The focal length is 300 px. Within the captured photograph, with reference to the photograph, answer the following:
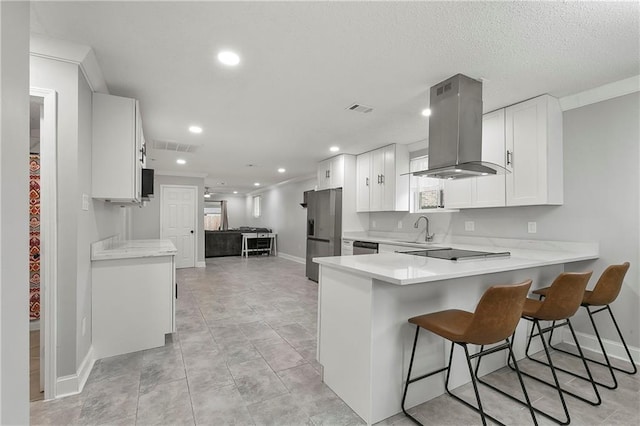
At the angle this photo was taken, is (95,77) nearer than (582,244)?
Yes

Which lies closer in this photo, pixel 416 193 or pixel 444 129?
pixel 444 129

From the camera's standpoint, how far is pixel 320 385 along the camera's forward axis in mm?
2213

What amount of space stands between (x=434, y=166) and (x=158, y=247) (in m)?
2.96

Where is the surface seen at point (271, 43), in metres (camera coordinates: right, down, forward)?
(-0.34, -1.18, 2.08)

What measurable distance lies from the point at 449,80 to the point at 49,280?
11.0 feet

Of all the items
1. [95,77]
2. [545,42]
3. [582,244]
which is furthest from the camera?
[582,244]

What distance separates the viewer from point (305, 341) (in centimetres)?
302

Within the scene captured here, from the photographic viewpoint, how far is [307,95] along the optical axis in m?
2.96

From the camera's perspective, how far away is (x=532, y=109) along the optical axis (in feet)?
9.68

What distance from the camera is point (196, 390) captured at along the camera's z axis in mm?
2139

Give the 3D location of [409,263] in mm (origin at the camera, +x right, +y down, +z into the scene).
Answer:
(622, 351, 2084)

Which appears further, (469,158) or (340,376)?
(469,158)

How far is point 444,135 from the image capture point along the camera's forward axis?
2547mm

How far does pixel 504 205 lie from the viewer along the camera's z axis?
317cm

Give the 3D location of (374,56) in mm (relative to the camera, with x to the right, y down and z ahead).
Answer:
(405, -1163, 2227)

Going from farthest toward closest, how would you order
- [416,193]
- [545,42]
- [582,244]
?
[416,193] → [582,244] → [545,42]

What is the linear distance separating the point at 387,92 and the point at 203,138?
293cm

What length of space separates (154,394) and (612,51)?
13.3 ft

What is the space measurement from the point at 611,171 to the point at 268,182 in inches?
335

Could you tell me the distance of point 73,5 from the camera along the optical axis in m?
1.70

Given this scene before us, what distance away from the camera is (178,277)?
6.14 meters

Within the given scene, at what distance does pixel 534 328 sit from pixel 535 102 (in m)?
2.17
